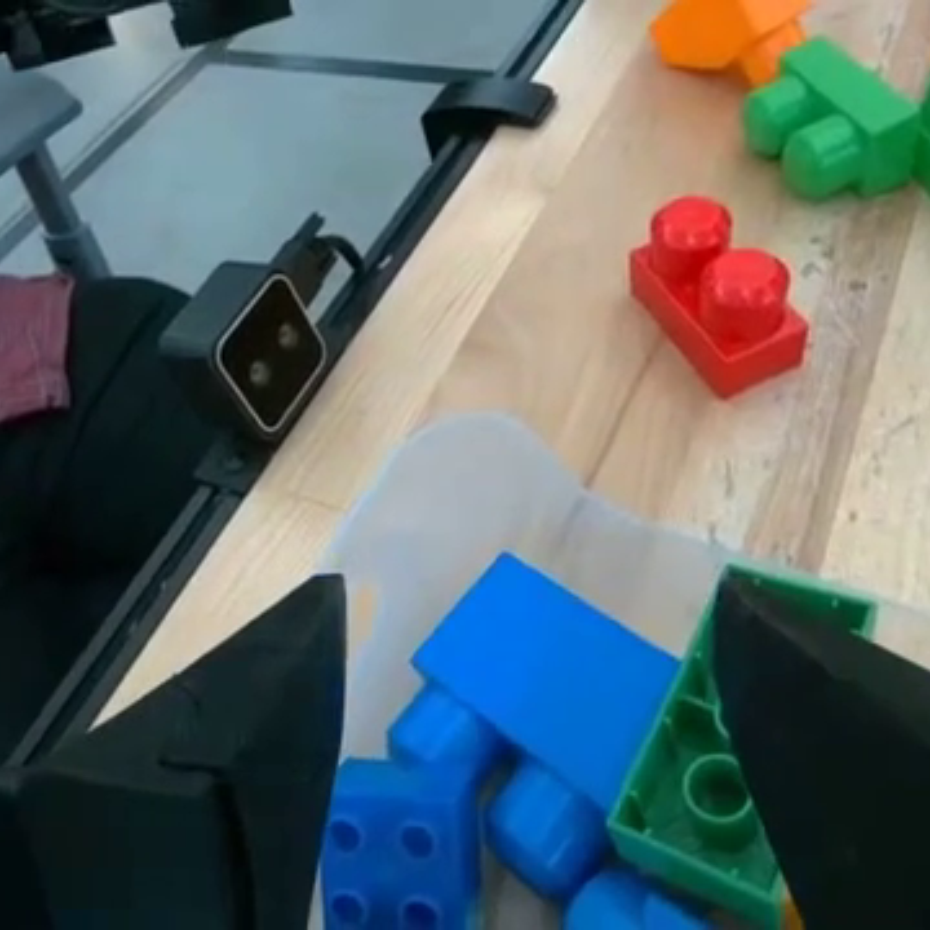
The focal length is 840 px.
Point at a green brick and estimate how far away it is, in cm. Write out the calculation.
Location: (830, 120)
Opposite edges: (778, 81), (897, 185)
Size in the image = √((897 − 778)² + (185 − 81)²) = 158 px
Physical size ≈ 6.0 cm
Depth = focal length × physical size / size in the image = 840 × 6.0 / 158 = 31.9 cm
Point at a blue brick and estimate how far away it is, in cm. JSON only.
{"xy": [399, 838], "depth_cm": 17.2}
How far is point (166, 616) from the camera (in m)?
0.27
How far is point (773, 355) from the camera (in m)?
0.27
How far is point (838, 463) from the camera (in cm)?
25.4
